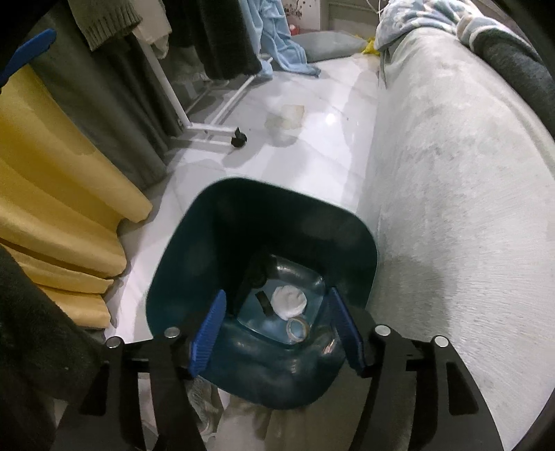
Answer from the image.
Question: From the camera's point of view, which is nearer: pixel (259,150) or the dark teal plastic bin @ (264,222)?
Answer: dark teal plastic bin @ (264,222)

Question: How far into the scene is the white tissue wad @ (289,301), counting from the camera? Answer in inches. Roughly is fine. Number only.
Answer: 17

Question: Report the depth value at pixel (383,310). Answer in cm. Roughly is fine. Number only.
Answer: 14

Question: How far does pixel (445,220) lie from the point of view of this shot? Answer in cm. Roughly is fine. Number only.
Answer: 10

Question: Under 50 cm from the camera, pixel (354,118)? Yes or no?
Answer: no

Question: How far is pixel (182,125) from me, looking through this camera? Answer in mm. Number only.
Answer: 608

